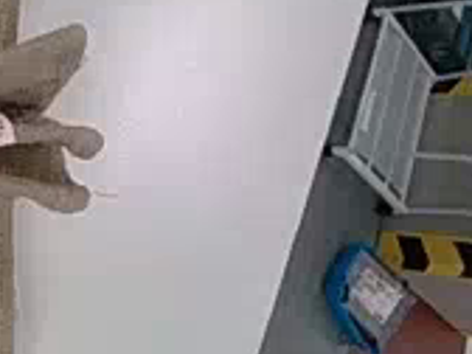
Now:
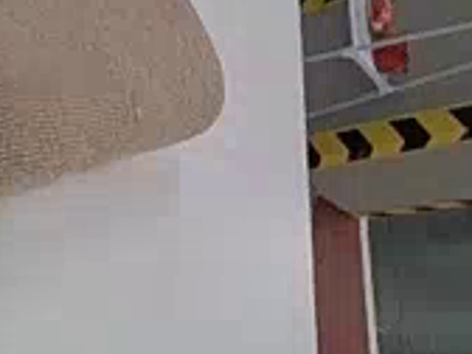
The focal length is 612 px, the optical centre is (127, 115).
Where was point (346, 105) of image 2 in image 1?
out of view
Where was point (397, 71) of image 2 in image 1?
out of view
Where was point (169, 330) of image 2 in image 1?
out of view
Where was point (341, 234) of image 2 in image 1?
[438, 348]
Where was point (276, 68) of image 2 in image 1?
[236, 259]
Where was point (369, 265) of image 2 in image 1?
out of view
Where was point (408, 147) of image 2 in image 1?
out of view
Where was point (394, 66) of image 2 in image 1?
out of view
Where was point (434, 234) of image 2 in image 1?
out of view
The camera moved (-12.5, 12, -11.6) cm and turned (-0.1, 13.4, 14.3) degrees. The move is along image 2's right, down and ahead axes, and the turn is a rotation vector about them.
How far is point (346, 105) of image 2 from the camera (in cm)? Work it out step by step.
Same point in image 1: out of view, so can't triangulate
Estimated depth ≈ 213.8 cm
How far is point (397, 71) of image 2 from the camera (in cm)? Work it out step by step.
Same point in image 1: out of view, so can't triangulate
Estimated depth ≈ 193.8 cm
